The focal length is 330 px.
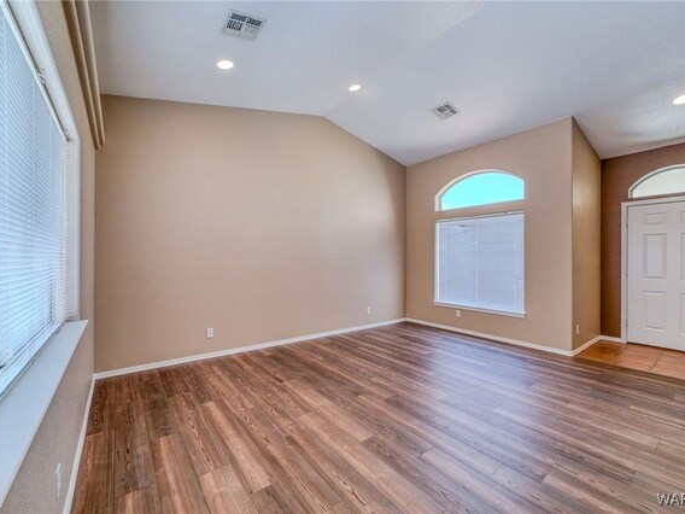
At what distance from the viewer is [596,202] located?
4.83 metres

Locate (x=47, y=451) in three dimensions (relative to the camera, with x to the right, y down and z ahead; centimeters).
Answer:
(-112, 74, 123)

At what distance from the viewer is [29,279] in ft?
4.80

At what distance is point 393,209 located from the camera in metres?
6.06

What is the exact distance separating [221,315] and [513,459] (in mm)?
3384

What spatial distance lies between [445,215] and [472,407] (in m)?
3.48

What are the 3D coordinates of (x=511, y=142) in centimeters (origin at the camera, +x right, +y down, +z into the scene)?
(240, -162, 466)

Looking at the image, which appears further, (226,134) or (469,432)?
(226,134)

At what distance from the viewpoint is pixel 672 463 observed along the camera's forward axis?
2.04m

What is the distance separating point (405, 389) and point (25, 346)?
2.78m

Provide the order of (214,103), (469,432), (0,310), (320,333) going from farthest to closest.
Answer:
(320,333) → (214,103) → (469,432) → (0,310)

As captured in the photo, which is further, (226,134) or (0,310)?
(226,134)

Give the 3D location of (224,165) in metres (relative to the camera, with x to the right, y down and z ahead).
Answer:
(-1.51, -1.17, 4.16)

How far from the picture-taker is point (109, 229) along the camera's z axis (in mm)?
3451

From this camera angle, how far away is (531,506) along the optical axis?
1699 millimetres

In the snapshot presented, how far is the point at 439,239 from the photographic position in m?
5.71

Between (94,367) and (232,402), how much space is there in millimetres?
1683

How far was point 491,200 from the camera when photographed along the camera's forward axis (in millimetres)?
4981

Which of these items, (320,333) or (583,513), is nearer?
(583,513)

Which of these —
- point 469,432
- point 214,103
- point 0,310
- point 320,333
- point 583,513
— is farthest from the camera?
point 320,333

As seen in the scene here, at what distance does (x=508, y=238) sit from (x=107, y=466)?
5.02 m

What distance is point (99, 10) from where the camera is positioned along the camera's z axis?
241cm

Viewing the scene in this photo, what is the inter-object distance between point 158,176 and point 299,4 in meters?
2.38
